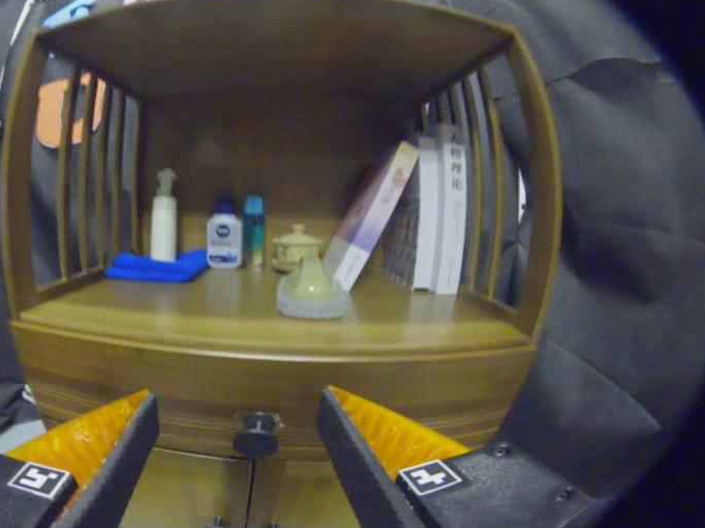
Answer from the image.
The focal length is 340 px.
How far into the scene is the worktop seen at <189, 316>, counting from the camera?
It's about 0.287m away.

How far does the worktop seen at <189, 316> sit from the surface at <140, 400>?
About 0.187m apart.

Please report the distance between the lens and the closed brown wooden drawer seen at <272, 389>.
Approximately 0.247m.

Depth of the surface at <140, 400> from the viewer?
That's 0.112m.

Determine the distance from the surface at <50, 355> to the closed brown wooden drawer seen at <272, 389>.
About 0.215m.

Using depth, how far is the surface at <62, 373> from the surface at <191, 229>?
0.391m

Give me the range from the camera to the surface at <316, 119>.
Around 0.544m.

distance from camera to the surface at <478, 299>?
Around 0.411m.

